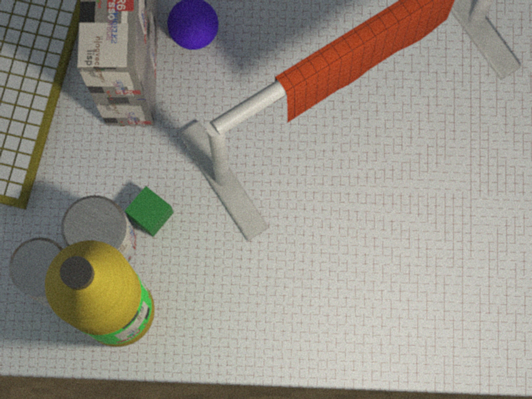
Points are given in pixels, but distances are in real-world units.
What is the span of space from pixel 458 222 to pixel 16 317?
54.8 cm

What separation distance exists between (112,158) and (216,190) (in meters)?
0.14

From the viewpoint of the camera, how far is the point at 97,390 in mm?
2047

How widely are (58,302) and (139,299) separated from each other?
0.366 feet

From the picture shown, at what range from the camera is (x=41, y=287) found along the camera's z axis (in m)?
1.22

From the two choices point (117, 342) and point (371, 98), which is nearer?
point (117, 342)

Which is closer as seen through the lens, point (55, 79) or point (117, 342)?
point (117, 342)

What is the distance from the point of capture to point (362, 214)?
1358 millimetres

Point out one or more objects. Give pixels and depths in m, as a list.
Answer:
- ball (193, 24): 1.345 m
- block (149, 211): 1.318 m

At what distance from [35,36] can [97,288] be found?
1.509 ft

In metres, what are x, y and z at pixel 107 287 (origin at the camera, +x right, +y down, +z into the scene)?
(-0.153, 0.085, 1.069)

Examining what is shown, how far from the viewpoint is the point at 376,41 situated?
3.789 ft

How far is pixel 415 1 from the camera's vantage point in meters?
1.15

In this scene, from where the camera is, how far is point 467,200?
4.470 feet

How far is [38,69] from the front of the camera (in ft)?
4.52

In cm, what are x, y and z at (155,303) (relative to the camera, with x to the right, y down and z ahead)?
(-13.4, 12.6, 133.4)

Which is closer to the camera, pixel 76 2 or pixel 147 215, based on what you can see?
pixel 147 215

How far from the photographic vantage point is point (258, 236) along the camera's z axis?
135.2 cm
